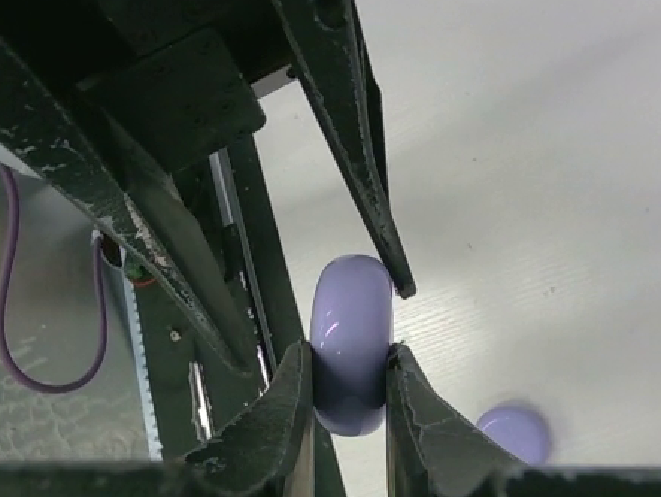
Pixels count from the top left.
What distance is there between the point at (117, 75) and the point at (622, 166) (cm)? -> 35.1 centimetres
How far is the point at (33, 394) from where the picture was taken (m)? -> 0.577 metres from the camera.
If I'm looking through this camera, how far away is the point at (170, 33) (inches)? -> The depth is 6.3 inches.
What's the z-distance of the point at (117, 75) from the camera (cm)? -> It's about 16.4 centimetres away.
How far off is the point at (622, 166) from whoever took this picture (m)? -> Depth: 0.398 metres.
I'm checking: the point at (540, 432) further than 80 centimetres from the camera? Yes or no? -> No
